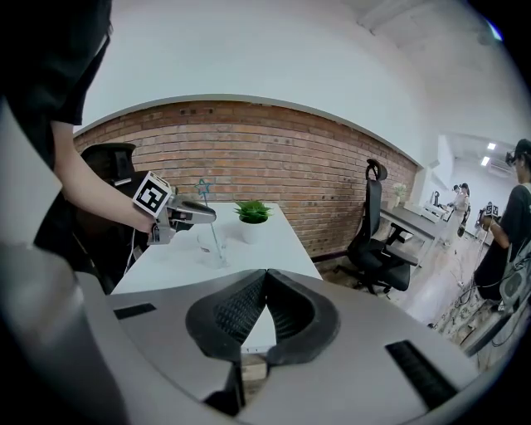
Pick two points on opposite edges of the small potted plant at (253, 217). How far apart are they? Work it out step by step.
Real span ≈ 16.2 cm
Edge pixels: (253, 201), (253, 243)
Span in the image = 243 − 201 = 42 px
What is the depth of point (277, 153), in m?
0.86
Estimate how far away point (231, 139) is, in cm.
76.3
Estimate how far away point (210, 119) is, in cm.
68.6
